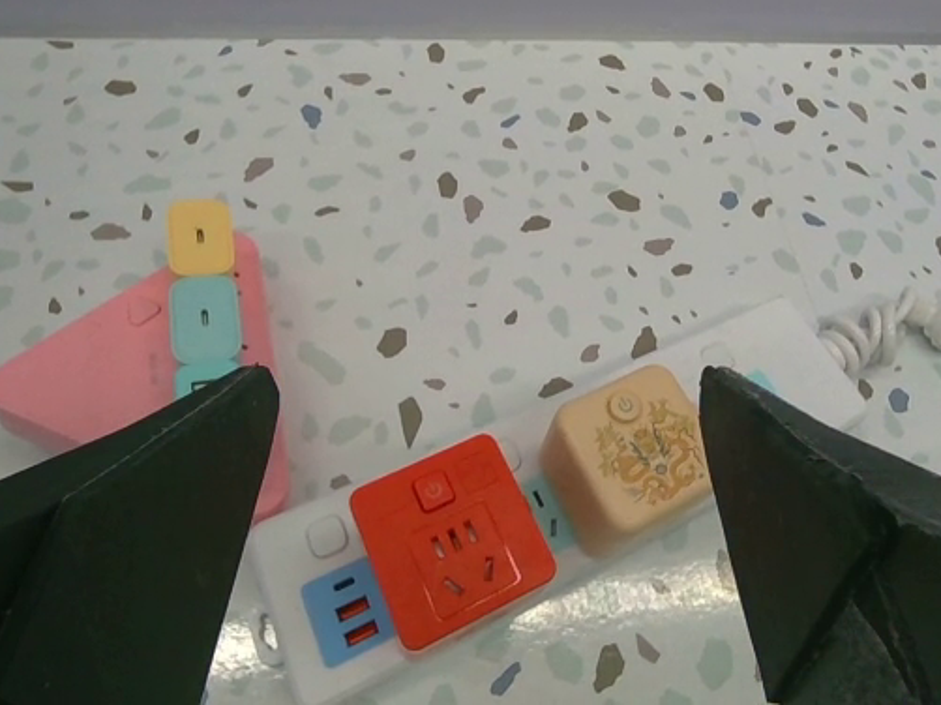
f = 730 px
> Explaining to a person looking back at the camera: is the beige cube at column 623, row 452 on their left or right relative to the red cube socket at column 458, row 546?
left
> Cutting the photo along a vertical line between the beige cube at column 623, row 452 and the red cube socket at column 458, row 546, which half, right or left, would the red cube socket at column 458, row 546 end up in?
left
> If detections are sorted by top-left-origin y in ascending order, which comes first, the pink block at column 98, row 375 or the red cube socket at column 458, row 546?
the pink block
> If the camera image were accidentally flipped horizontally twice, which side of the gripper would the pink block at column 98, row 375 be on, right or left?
left
